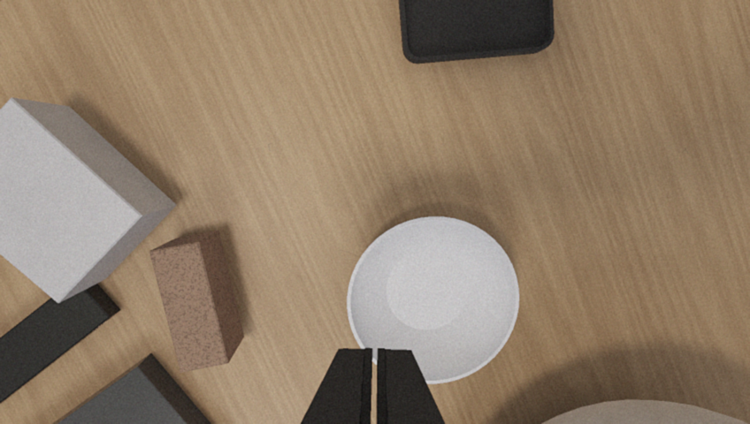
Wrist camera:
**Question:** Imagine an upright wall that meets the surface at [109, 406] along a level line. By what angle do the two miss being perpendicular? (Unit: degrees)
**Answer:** 0

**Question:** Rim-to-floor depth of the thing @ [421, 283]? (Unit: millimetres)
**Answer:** 23

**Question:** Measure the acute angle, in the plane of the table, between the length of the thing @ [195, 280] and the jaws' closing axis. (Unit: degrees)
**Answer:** 78

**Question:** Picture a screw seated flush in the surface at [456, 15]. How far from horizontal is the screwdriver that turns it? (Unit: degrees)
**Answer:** 90

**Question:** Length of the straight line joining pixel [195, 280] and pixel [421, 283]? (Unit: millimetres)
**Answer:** 131

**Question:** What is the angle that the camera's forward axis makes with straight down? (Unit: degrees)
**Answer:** 8

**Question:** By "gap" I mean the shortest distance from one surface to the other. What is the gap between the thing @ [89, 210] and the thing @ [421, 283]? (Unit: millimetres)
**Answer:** 111

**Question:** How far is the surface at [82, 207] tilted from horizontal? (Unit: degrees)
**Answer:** 0

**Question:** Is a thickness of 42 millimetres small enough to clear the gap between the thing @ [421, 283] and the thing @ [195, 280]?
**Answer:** yes

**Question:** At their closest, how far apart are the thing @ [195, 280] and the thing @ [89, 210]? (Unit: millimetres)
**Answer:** 13

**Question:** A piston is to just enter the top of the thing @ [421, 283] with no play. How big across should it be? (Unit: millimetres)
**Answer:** 95

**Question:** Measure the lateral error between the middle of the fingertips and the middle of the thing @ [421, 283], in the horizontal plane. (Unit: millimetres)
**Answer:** 55

